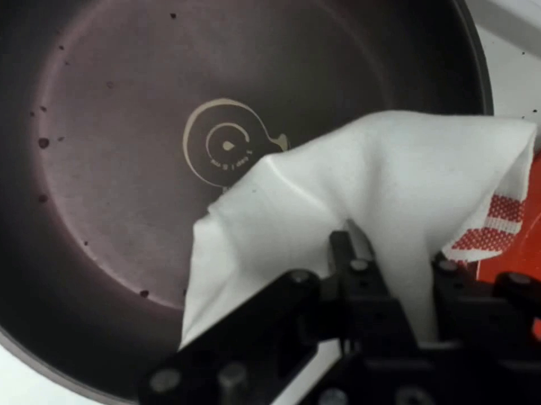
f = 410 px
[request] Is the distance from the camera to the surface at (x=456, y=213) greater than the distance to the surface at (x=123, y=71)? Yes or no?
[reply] no
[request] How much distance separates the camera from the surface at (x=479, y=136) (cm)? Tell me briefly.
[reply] The surface at (x=479, y=136) is at a depth of 14.3 cm.
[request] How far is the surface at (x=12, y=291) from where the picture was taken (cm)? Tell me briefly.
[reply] The surface at (x=12, y=291) sits 24.0 cm from the camera.
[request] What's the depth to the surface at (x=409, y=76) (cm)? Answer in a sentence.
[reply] In this image, the depth of the surface at (x=409, y=76) is roughly 27.2 cm.
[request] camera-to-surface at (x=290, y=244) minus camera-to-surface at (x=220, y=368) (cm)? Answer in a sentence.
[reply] From the viewpoint, the surface at (x=290, y=244) is farther than the surface at (x=220, y=368) by approximately 7.2 cm.
